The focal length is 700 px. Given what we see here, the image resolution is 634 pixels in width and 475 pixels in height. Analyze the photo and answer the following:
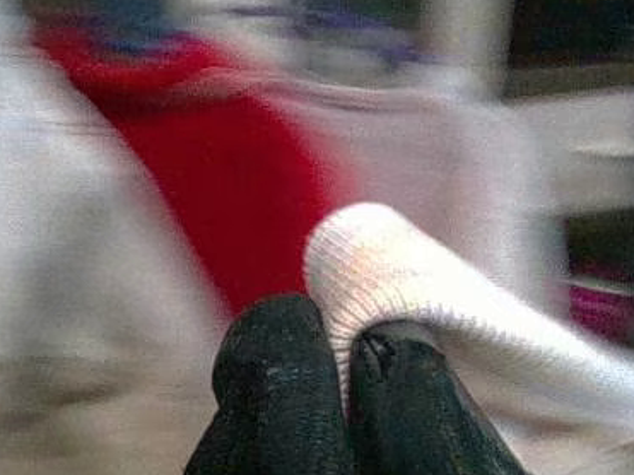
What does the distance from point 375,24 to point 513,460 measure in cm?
95.5

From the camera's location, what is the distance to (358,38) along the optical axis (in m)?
0.974

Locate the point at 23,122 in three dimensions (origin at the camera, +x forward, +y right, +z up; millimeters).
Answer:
(379, -165, 64)

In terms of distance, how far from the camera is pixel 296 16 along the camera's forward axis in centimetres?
92.4

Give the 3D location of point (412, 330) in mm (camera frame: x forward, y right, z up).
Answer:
(81, 11, -11)

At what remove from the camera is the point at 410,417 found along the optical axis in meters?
0.067

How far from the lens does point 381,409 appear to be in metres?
0.070

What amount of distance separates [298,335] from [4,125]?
0.355 metres

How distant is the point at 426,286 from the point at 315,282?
0.047 ft

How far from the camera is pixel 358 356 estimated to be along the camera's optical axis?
0.079 m

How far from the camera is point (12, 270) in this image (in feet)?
1.218

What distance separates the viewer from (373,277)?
8.8 cm

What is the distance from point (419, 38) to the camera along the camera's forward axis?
0.990 m

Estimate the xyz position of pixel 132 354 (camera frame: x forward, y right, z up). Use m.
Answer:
(0.430, -0.118, -0.075)

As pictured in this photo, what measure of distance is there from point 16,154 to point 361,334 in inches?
13.51

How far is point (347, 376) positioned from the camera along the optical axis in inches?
3.09
